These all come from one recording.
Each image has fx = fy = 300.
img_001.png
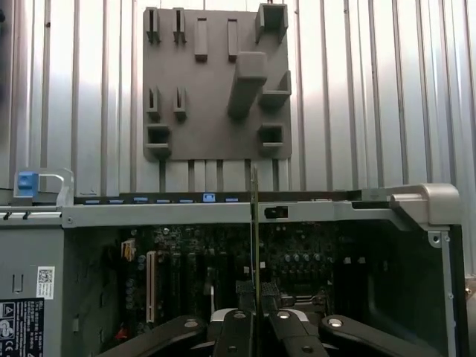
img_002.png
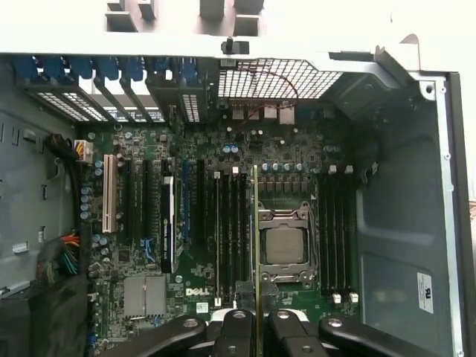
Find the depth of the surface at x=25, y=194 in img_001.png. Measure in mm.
237
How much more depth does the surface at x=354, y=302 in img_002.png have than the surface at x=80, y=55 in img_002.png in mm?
120
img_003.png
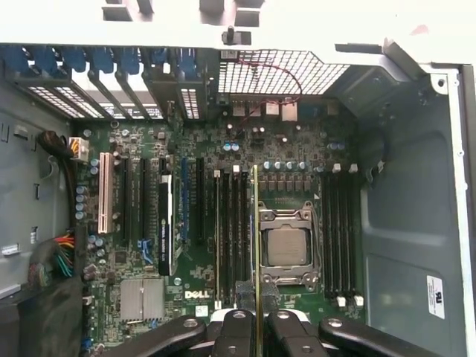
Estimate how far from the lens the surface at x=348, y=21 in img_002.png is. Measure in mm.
399
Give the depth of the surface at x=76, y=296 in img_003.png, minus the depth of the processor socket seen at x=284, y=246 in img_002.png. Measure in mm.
-61
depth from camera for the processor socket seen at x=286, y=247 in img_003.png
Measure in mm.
328
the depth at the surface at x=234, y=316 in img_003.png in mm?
118
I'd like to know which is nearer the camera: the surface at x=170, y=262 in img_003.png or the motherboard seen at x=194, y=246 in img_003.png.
surface at x=170, y=262 in img_003.png
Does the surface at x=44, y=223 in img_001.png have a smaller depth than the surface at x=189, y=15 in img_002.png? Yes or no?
Yes.
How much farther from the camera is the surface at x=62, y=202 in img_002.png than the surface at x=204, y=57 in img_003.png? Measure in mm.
93
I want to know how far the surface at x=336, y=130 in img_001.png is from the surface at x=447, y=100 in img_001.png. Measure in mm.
190
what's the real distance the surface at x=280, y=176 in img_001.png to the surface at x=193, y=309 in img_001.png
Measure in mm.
214
